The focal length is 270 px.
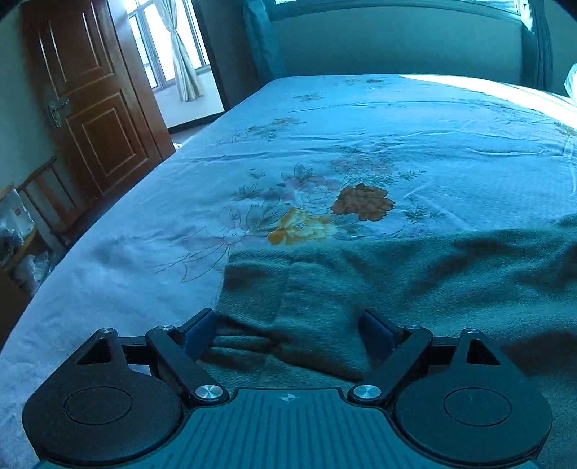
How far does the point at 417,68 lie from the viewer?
3.691 ft

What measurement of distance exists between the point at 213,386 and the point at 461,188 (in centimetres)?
29.1

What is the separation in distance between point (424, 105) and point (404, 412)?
60.3cm

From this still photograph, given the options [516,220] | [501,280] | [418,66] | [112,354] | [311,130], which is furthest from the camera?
[418,66]

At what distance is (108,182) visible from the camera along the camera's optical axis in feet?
5.079

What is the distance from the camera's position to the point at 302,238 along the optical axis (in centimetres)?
23.9

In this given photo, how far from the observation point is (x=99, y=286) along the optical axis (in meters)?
0.238

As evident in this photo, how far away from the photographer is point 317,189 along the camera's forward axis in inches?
11.70

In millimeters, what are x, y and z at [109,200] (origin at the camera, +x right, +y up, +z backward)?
(-1258, 351, -1566)

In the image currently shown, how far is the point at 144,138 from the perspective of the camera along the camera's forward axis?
1.794 meters

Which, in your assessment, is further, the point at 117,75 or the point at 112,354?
the point at 117,75

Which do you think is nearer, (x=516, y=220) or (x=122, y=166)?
(x=516, y=220)

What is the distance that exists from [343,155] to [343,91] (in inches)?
18.60

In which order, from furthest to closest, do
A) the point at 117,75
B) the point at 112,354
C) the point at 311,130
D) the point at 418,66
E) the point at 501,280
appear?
the point at 117,75, the point at 418,66, the point at 311,130, the point at 501,280, the point at 112,354

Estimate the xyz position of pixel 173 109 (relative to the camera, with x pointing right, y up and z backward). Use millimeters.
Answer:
(-1585, 1941, -3100)

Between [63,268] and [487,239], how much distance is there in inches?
18.55

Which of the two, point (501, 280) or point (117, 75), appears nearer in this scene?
point (501, 280)

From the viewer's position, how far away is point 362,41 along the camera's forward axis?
3.662ft

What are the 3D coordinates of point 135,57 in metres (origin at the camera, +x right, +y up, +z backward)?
(-1.250, 1.575, -1.499)

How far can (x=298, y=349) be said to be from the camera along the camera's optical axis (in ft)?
0.427

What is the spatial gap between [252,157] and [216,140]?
147mm

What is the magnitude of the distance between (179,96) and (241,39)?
2.306 meters

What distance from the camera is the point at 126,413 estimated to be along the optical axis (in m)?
0.046
